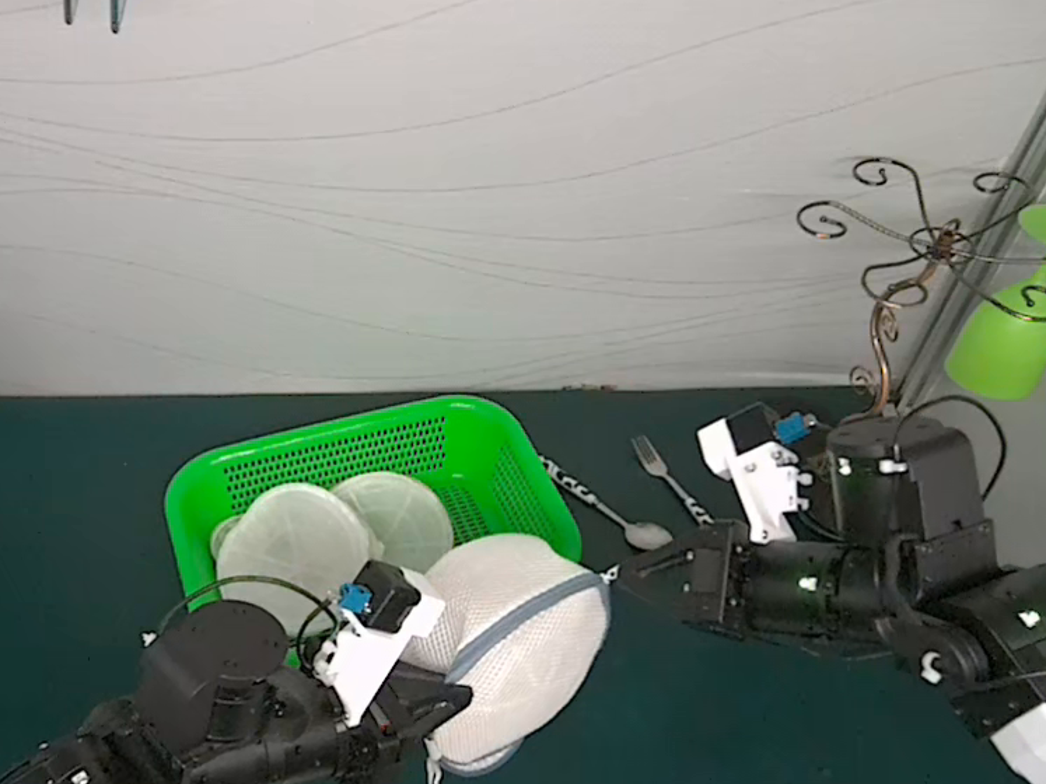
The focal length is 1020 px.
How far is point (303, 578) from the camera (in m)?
1.026
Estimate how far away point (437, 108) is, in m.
0.973
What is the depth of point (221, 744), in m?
0.542
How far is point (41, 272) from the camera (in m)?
1.138
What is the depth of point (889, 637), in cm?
52.5
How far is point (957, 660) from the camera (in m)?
0.485
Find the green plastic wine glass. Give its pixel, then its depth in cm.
(1007, 346), 97.2 cm
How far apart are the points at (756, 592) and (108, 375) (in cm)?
87.8
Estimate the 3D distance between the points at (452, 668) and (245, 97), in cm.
60.8
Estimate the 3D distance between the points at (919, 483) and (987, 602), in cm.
6.6
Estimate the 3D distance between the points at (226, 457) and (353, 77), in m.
0.391
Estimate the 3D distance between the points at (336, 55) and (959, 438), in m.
0.670
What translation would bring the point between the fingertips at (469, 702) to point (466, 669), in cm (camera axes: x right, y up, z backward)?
-0.3, 2.4, 1.7
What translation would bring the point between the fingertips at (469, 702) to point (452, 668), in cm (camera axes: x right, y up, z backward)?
-1.2, 2.5, 1.5
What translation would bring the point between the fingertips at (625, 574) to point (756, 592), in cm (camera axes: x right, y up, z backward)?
5.6, -0.3, 9.6
